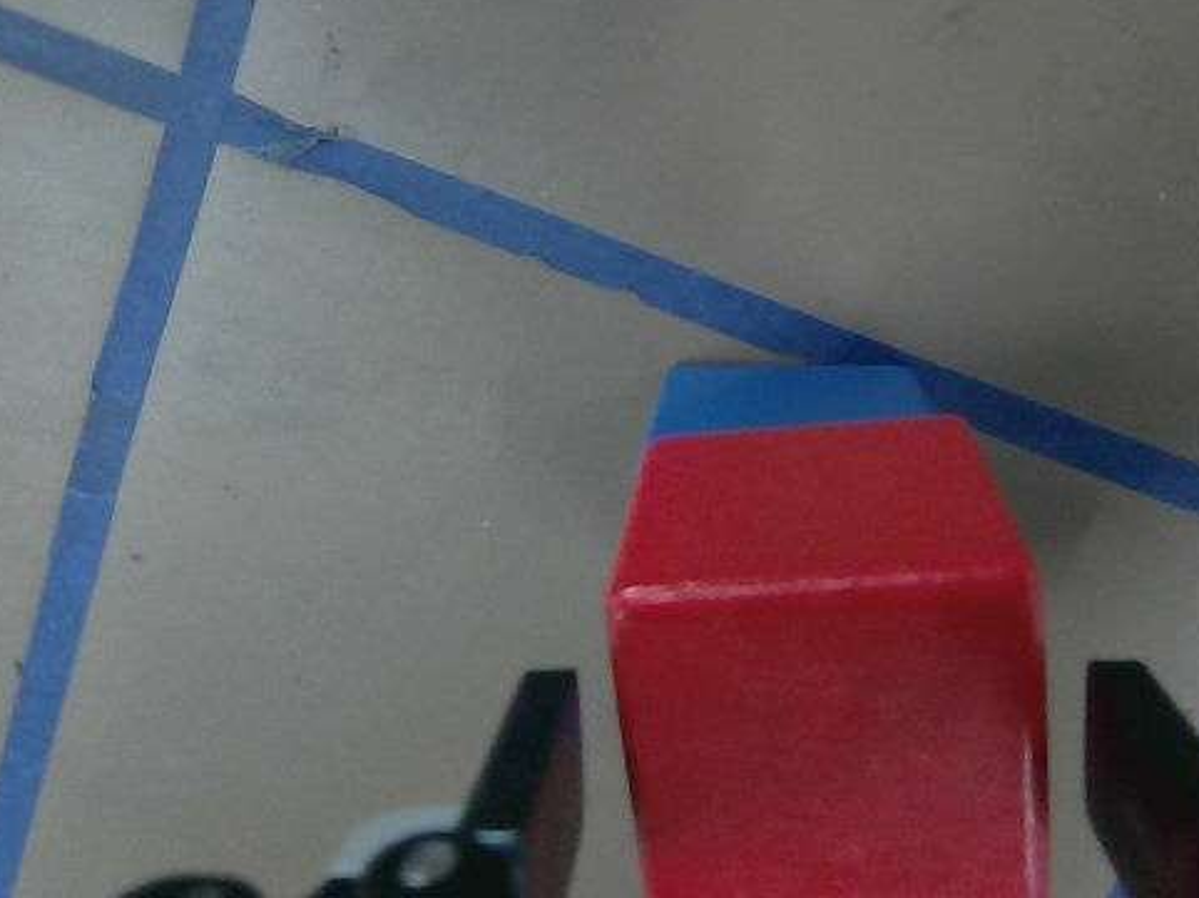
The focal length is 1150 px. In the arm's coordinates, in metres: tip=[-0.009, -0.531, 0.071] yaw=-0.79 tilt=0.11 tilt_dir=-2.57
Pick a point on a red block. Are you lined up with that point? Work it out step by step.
Red block: at (829, 630)
Spot straight below the gripper: (831, 725)
Offset right in the picture ≈ -0.002 m
Offset up in the picture ≈ 0.027 m
Picture right, in the arm's axes = (cos(yaw), sin(yaw)) = (cos(-0.79), sin(-0.79)) = (0.704, -0.710)
Picture up, in the arm's axes = (-sin(yaw), cos(yaw)) = (0.710, 0.704)
Move = offset right · picture right + offset up · picture up = -0.002 · (0.704, -0.710) + 0.027 · (0.710, 0.704) = (0.018, 0.020) m
Target = tip + move = (-0.009, -0.531) + (0.018, 0.020) = (0.009, -0.511) m
Distance to move = √(0.018² + 0.020²) = 0.027 m
Lined up (within 0.02 m)? 0.027 ≥ 0.02, so no
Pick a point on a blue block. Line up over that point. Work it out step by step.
Blue block: at (707, 399)
Spot straight below the gripper: (831, 725)
Offset right in the picture ≈ -0.019 m
Offset up in the picture ≈ 0.032 m
Picture right, in the arm's axes = (cos(yaw), sin(yaw)) = (cos(-0.79), sin(-0.79)) = (0.704, -0.710)
Picture up, in the arm's axes = (-sin(yaw), cos(yaw)) = (0.710, 0.704)
Move = offset right · picture right + offset up · picture up = -0.019 · (0.704, -0.710) + 0.032 · (0.710, 0.704) = (0.009, 0.036) m
Target = tip + move = (-0.009, -0.531) + (0.009, 0.036) = (0.000, -0.495) m
Distance to move = √(0.009² + 0.036²) = 0.037 m
Lined up to begin with (within 0.02 m)? 0.037 ≥ 0.02, so no
